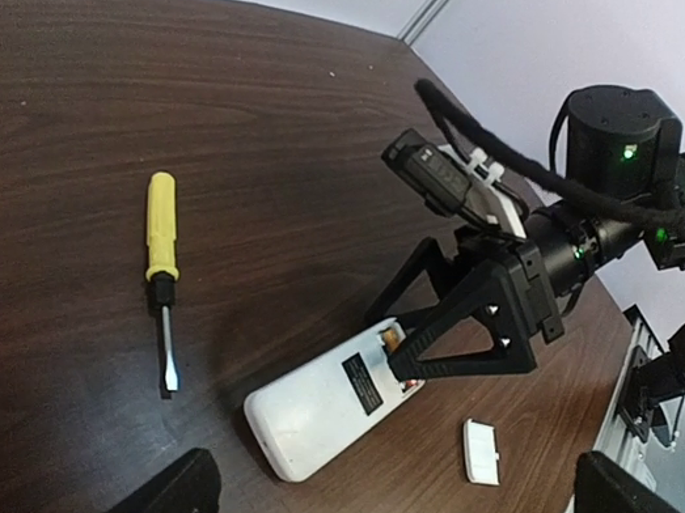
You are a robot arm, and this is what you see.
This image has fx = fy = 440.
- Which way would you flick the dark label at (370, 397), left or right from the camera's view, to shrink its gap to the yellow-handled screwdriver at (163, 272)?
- left
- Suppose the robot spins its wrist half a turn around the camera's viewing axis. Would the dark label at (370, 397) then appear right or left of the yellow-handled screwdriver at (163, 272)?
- left
